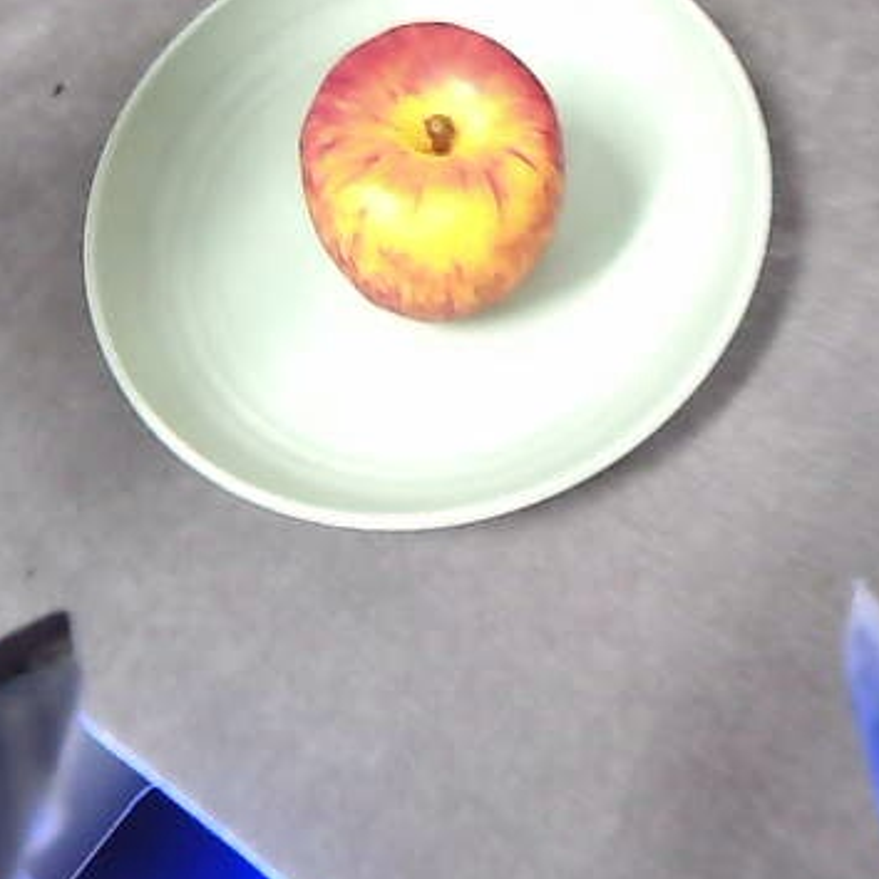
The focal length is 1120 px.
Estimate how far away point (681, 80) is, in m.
0.33
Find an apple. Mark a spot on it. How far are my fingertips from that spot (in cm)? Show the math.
Where the fingertips would meet: at (473, 644), depth ≈ 13.4 cm
Apple: at (430, 135), depth ≈ 27.9 cm
Forward = object depth − fingertip depth = 27.9 − 13.4 = 14.5 cm
Right of the fingertips ≈ -1.1 cm
Down from the fingertips ≈ -9.9 cm
Total distance = √(forward² + right² + down²) = √(14.5² + (-1.1)² + (-9.9)²) = 17.6 cm
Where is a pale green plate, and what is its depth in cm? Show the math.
Pixel: (346, 413)
Edges: (88, 222), (766, 222)
Size in the image = 766 − 88 = 678 px
True size ≈ 19.4 cm
Distance from the camera = focal length × true size / size in the image = 1120 × 19.4 / 678 = 32.0 cm
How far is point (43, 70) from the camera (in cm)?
38.8
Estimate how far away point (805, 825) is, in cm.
10.8
